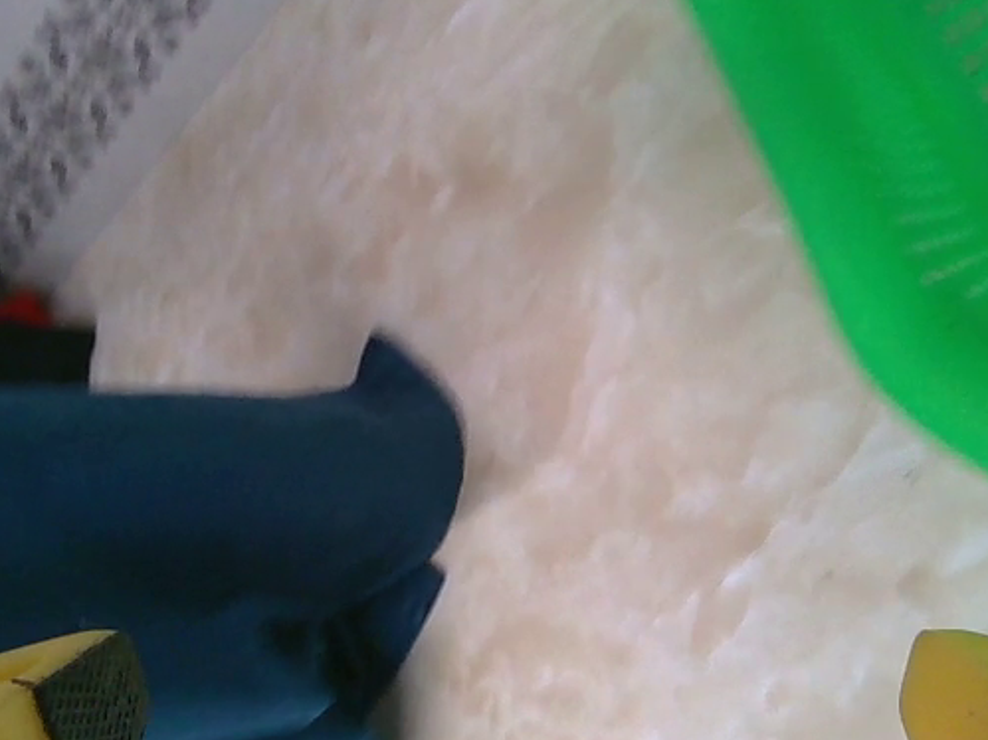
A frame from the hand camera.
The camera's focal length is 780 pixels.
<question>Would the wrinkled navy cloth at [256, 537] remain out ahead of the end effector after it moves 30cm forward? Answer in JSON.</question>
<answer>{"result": false}</answer>
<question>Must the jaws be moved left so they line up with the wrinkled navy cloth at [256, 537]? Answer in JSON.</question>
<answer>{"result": true}</answer>
